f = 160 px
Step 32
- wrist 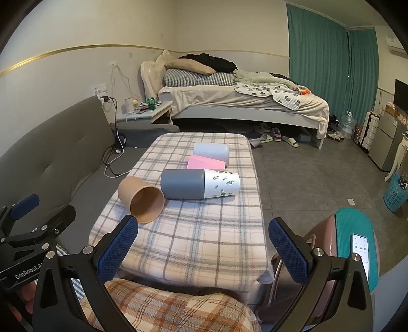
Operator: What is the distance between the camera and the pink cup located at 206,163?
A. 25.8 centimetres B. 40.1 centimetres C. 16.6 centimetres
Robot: B. 40.1 centimetres
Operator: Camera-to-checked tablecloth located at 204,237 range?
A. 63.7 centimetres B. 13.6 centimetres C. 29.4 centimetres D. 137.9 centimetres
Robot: C. 29.4 centimetres
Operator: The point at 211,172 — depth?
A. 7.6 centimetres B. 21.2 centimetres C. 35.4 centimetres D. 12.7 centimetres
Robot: C. 35.4 centimetres
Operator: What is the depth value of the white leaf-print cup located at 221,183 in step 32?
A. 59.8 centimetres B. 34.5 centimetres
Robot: B. 34.5 centimetres
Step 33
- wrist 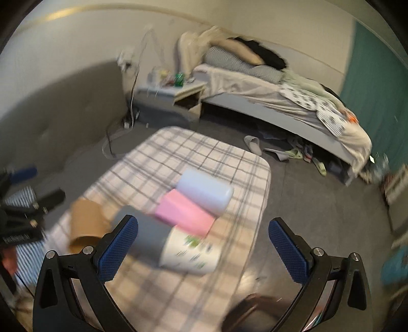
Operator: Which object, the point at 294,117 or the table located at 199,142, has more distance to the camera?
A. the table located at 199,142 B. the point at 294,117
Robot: B. the point at 294,117
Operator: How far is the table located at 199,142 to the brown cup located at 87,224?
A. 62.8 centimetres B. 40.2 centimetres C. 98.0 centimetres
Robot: B. 40.2 centimetres
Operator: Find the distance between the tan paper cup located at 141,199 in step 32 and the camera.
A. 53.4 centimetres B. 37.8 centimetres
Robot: B. 37.8 centimetres
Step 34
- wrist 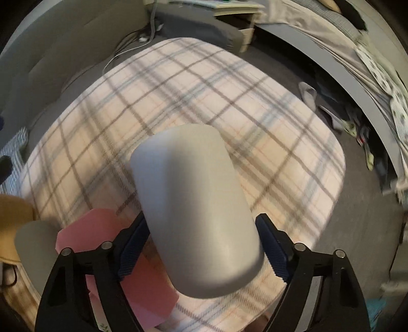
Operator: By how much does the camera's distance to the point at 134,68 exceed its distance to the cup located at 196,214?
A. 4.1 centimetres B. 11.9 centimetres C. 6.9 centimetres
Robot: B. 11.9 centimetres
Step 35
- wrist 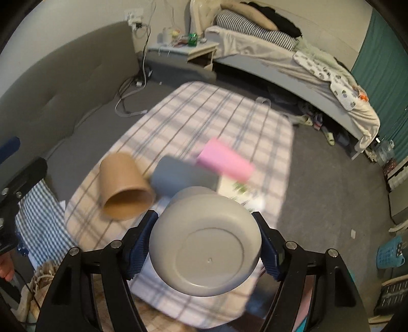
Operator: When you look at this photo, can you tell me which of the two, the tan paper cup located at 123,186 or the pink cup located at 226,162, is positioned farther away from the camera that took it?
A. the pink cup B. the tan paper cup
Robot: A. the pink cup
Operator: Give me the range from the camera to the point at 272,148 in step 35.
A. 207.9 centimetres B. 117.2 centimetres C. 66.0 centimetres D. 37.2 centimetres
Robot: D. 37.2 centimetres
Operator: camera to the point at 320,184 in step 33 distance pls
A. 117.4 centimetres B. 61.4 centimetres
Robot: A. 117.4 centimetres
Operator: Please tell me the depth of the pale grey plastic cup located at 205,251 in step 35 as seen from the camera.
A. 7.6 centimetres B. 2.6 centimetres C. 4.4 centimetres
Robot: A. 7.6 centimetres
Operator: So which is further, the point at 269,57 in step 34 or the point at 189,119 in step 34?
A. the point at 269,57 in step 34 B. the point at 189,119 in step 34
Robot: A. the point at 269,57 in step 34
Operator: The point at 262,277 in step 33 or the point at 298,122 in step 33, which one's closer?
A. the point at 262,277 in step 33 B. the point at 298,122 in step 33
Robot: A. the point at 262,277 in step 33
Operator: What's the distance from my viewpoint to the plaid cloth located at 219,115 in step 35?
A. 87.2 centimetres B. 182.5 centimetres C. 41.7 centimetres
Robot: C. 41.7 centimetres
